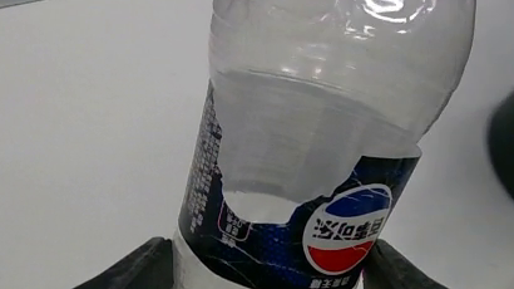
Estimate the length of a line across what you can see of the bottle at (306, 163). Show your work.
True size ~ 5.3 cm
Edges: (198, 137), (403, 188)
Apparent size = sqrt((403 - 198)**2 + (188 - 137)**2) = 211 px
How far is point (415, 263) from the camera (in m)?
0.459
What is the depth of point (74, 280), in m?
0.386
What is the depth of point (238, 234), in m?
0.119
